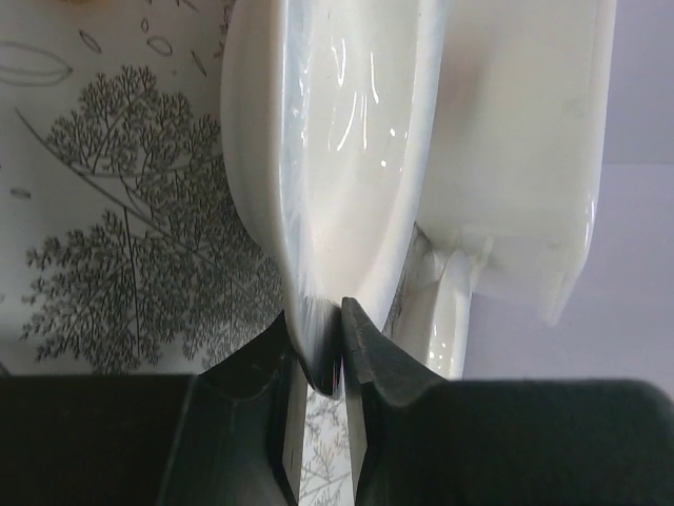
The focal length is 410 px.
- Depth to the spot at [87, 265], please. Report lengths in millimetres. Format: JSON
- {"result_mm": 107}
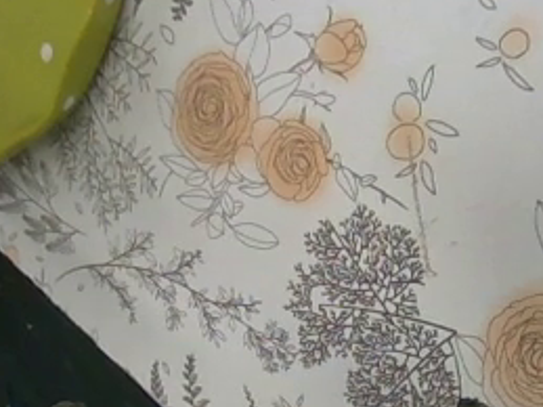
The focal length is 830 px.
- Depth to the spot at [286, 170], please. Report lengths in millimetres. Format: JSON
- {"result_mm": 283}
